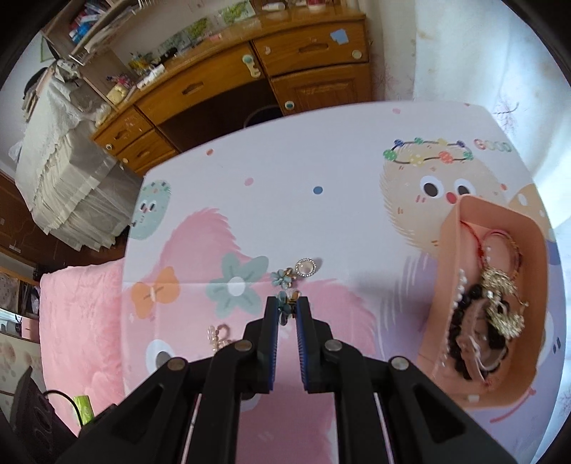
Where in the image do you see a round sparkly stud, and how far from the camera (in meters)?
(305, 267), 0.208 meters

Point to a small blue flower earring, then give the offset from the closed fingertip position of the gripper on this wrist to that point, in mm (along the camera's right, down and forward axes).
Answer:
(285, 303), offset (-2, 1, 7)

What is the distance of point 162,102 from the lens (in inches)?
22.84

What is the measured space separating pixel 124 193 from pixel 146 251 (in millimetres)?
1003

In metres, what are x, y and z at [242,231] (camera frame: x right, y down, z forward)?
(-0.050, -0.016, 0.246)

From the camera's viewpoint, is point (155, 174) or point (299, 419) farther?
point (155, 174)

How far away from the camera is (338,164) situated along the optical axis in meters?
0.24

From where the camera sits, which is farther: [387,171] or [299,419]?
[387,171]

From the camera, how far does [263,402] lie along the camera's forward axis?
17.7cm

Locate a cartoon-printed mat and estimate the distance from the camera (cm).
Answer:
(339,171), 23.6 cm

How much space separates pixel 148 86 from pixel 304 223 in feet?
2.58

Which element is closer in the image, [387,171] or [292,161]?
[387,171]

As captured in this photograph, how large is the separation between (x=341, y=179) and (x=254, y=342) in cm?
20.0

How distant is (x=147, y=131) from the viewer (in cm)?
69.1

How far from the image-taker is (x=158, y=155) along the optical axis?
2.753 feet

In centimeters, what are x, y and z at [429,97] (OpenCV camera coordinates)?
(27.9, -28.8, 28.1)

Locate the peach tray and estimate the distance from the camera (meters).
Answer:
[453, 257], 0.134 meters

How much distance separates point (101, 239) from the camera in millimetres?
1230

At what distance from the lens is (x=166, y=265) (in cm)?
26.8

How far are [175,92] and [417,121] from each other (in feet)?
2.47

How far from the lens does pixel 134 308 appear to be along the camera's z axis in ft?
0.87
